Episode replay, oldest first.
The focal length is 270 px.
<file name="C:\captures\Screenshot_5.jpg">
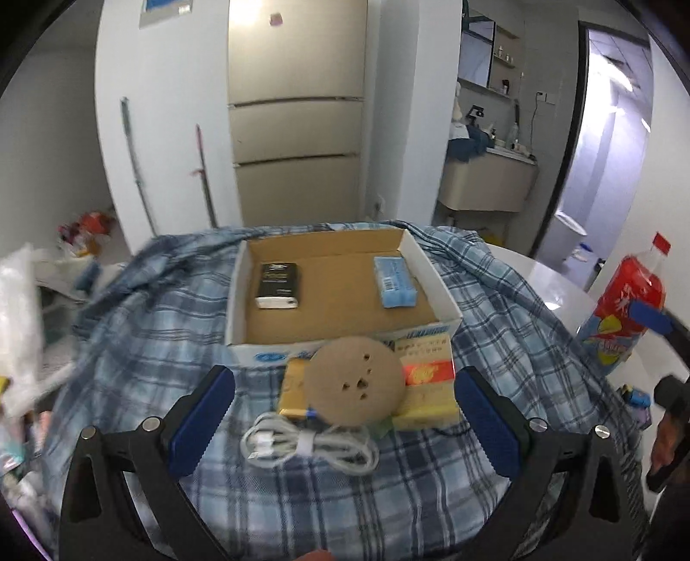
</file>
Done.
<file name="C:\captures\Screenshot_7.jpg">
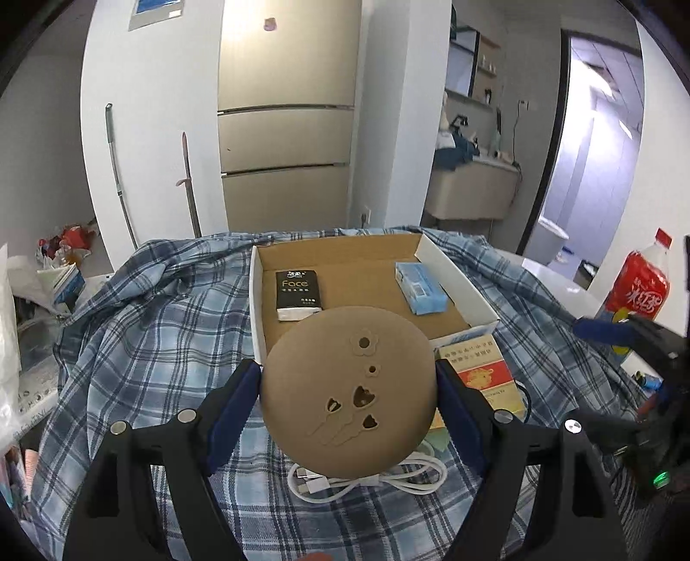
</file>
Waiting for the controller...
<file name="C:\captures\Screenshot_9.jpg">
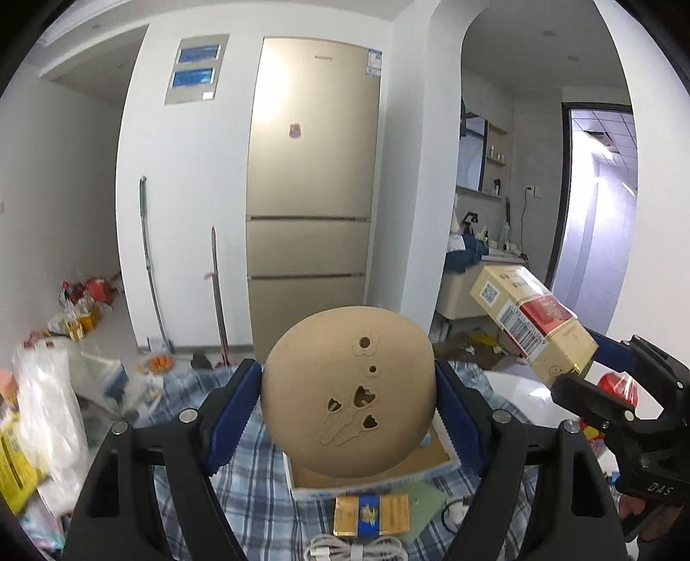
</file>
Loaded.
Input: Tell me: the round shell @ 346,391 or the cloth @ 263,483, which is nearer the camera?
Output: the round shell
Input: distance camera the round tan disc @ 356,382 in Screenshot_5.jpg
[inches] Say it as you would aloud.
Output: eight inches
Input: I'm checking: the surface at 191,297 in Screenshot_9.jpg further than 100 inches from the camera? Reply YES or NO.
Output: NO
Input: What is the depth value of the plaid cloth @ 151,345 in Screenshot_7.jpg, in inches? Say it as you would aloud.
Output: nine inches
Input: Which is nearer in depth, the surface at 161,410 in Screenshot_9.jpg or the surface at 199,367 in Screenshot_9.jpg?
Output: the surface at 161,410 in Screenshot_9.jpg
